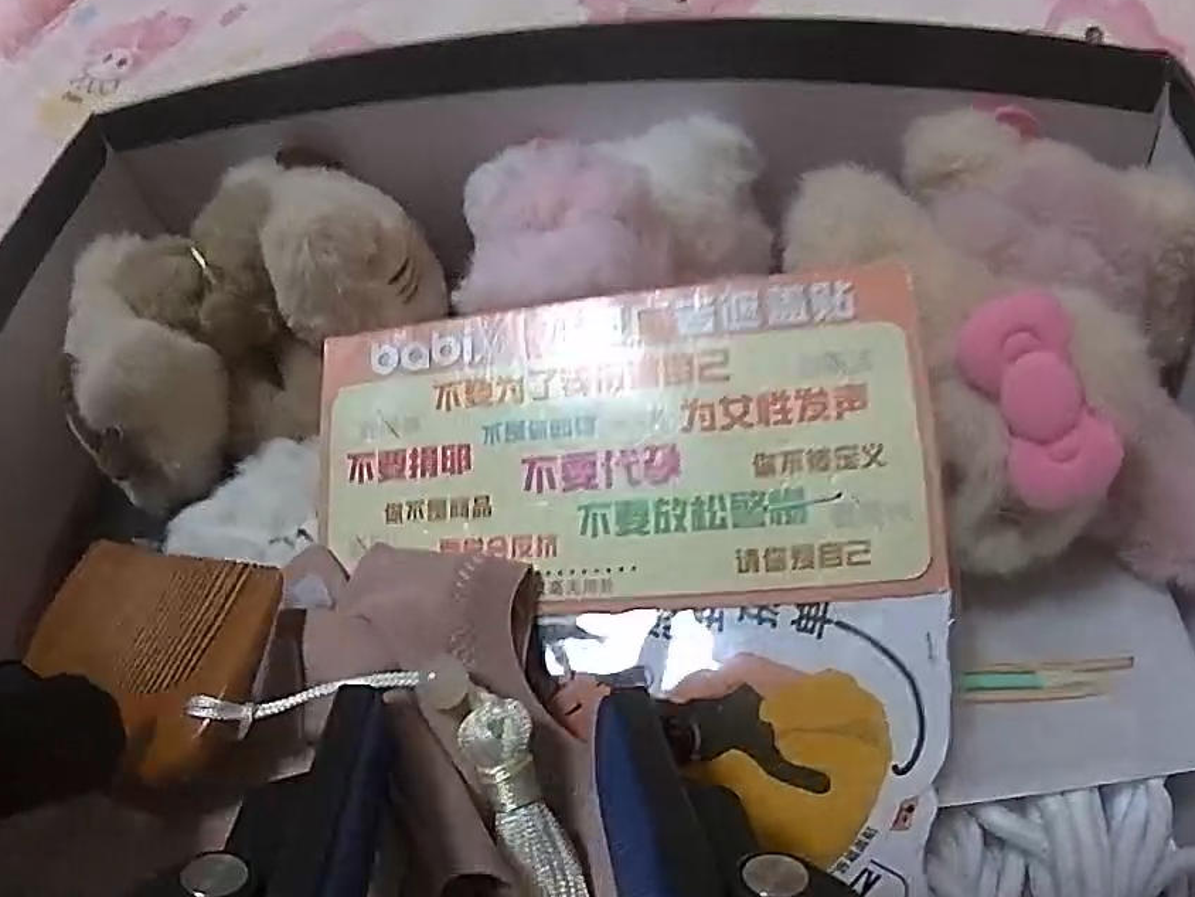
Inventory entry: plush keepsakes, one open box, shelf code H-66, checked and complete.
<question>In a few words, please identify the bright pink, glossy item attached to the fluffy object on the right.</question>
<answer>A pink bow.</answer>
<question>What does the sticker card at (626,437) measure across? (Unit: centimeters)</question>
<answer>5.2</answer>
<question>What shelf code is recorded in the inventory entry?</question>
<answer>Shelf code H-66.</answer>
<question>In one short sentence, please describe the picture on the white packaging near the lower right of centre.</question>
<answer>It shows a dark cat-like figure against a yellow-orange shape.</answer>
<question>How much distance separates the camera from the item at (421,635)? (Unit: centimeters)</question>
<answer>13.3</answer>
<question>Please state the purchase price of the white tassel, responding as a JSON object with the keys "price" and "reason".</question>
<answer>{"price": null, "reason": "The purchase price cannot be determined from the photograph."}</answer>
